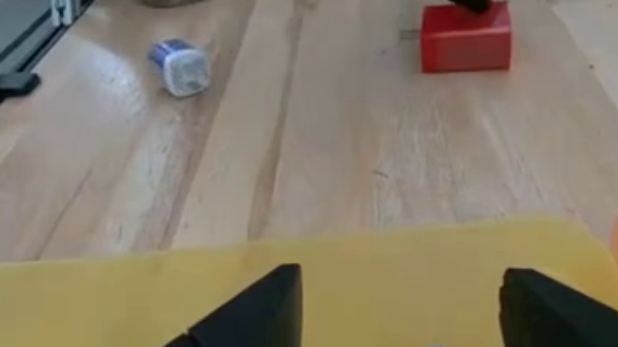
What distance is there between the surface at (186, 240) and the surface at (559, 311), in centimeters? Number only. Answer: 21.9
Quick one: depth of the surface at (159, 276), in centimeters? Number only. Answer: 17.8
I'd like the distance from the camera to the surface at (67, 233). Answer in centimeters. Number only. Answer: 29.6
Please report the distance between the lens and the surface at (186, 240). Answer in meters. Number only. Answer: 0.275
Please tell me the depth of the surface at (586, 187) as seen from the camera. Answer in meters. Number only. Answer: 0.248
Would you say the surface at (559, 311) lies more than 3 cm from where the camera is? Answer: yep
